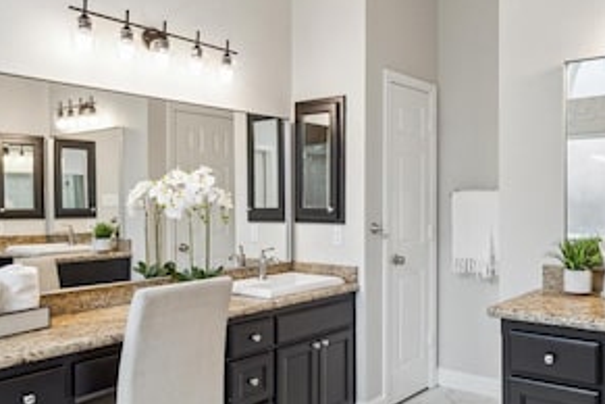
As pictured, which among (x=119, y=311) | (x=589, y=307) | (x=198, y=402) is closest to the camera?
(x=589, y=307)

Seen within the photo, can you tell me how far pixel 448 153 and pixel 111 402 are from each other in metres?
2.60

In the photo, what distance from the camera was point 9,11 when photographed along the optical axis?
267 centimetres

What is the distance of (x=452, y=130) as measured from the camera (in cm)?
396

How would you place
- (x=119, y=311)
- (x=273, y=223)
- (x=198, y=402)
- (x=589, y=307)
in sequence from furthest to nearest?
(x=273, y=223)
(x=119, y=311)
(x=198, y=402)
(x=589, y=307)

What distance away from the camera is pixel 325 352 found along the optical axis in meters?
3.30

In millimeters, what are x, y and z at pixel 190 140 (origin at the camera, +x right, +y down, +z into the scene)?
(-580, -346, 3328)

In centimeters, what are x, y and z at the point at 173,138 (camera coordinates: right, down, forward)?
(-65, -35, 326)

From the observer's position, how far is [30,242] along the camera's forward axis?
275cm

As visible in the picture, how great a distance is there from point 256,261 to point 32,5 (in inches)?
68.2

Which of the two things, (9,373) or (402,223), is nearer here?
(9,373)

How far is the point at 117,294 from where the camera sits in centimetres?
302

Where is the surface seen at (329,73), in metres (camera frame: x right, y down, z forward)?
(0.20, -0.82, 3.62)

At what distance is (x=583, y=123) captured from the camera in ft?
7.76

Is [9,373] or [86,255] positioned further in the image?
[86,255]

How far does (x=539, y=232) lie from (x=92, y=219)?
213cm

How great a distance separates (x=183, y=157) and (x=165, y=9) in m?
0.79

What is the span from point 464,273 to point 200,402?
2.09 meters

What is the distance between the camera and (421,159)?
12.8 ft

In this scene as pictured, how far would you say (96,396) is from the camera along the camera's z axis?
2663 mm

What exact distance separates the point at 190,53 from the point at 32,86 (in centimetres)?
86

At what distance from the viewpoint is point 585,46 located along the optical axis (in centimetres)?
237

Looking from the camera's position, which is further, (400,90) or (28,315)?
(400,90)
